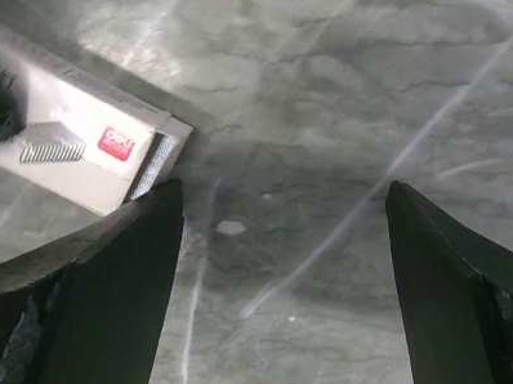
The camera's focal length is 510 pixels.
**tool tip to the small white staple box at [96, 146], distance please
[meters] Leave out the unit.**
0.053

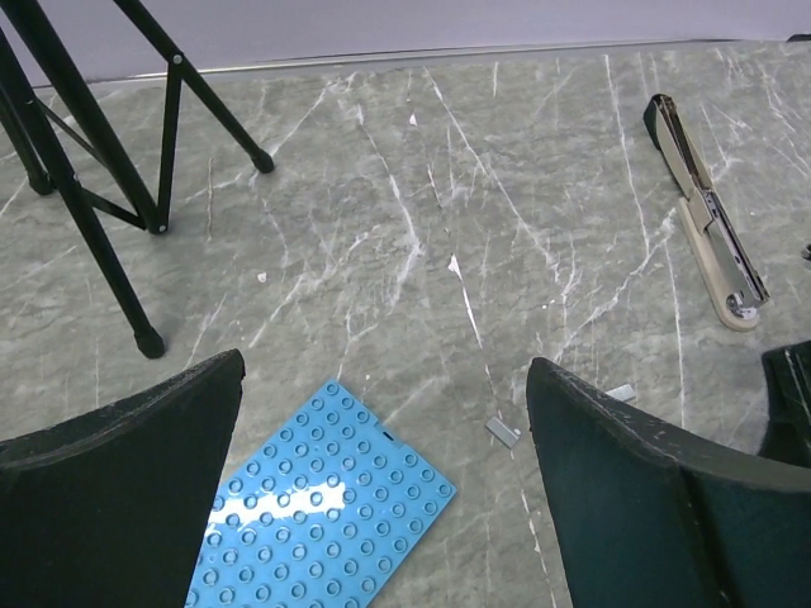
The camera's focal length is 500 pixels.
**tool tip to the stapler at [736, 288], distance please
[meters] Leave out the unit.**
0.446

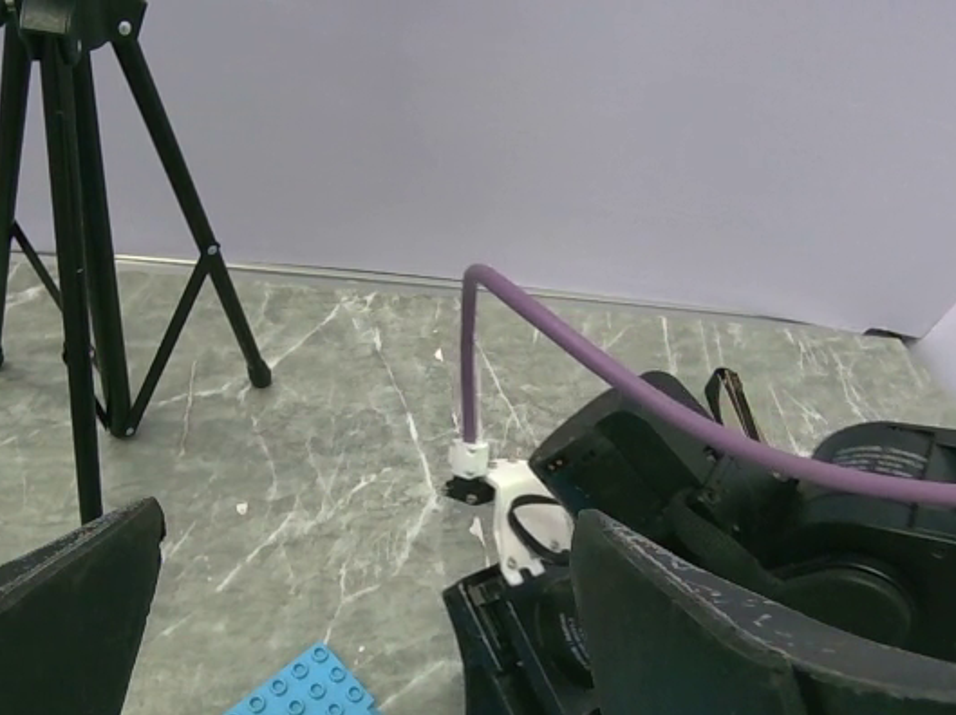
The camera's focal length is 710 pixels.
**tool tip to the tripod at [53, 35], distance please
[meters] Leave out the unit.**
0.279

